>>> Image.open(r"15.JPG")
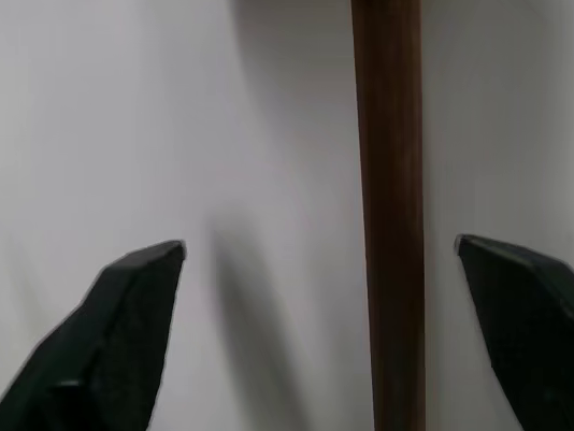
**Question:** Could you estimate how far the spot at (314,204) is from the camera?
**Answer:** ~116 mm.

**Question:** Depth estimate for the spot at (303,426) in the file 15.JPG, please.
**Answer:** ~125 mm.

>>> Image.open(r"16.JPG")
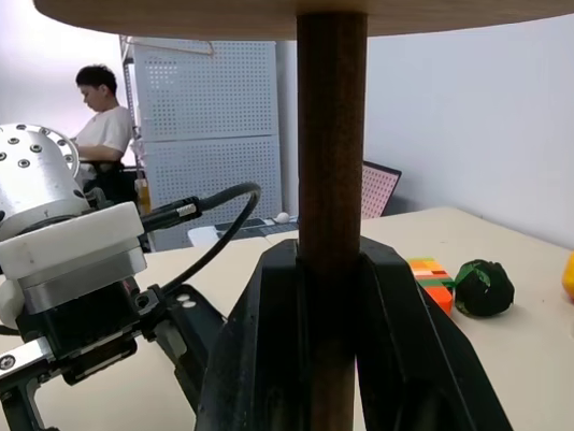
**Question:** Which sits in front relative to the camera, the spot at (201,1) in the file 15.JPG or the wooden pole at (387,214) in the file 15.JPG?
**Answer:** The wooden pole at (387,214) in the file 15.JPG.

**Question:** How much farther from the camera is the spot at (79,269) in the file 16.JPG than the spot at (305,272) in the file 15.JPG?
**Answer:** 31 mm.

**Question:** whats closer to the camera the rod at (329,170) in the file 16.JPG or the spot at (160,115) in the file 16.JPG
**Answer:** The rod at (329,170) in the file 16.JPG.

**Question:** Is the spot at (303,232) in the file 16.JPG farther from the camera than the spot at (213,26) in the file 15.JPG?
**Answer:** No.

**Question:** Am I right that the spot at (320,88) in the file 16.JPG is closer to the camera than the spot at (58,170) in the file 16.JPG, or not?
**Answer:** Yes.

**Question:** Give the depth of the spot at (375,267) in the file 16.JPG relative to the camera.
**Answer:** ~78 mm.

